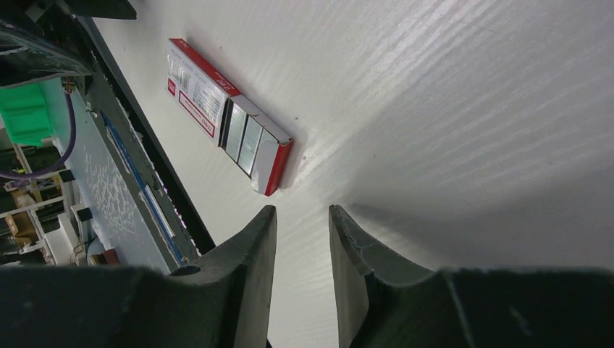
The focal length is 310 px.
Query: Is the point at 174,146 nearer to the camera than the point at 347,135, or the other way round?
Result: the point at 347,135
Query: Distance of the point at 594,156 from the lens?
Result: 8.4 cm
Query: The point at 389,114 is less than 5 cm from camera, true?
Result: no
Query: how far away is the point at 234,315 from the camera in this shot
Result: 6.2 cm
